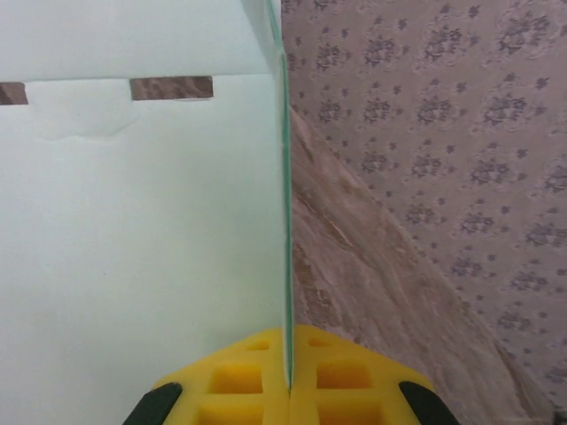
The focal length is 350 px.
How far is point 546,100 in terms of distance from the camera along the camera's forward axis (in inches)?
16.03

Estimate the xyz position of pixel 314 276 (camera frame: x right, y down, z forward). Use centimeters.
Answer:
(4.0, 8.5, 46.2)

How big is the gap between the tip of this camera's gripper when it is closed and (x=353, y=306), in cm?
39.8

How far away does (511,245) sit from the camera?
0.510 meters

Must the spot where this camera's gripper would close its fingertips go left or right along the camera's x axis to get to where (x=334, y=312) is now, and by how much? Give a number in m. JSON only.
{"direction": "right", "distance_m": 0.064}

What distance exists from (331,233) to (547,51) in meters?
0.336

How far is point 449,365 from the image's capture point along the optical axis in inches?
19.71

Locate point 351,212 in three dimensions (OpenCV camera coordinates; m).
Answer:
(0.106, -0.001, 0.553)

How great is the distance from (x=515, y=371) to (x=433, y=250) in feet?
0.761

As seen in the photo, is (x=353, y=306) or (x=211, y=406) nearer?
(x=211, y=406)

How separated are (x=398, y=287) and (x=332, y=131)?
28.4cm

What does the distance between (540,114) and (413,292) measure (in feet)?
0.960

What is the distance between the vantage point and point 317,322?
1.415 feet

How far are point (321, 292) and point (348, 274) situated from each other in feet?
0.195

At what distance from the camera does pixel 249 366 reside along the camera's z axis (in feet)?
0.236

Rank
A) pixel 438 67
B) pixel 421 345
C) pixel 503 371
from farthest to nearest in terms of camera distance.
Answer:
pixel 503 371 > pixel 421 345 > pixel 438 67

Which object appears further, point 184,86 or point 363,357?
point 184,86

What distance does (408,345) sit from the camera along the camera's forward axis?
48.1cm

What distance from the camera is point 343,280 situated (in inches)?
18.98

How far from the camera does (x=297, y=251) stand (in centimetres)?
46.7

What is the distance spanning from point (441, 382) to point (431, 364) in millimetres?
26

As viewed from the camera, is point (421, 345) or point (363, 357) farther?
point (421, 345)

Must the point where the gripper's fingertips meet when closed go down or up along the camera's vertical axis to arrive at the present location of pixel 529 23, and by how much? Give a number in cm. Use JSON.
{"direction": "up", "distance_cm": 24.8}

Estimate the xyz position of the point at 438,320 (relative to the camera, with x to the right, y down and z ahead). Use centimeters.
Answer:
(23.9, 16.6, 53.3)

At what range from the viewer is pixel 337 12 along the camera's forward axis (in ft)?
1.663

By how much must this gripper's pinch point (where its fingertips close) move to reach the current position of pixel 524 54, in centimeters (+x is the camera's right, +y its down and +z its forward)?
(27.9, -22.0, 30.6)

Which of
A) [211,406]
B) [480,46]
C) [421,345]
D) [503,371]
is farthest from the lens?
[503,371]
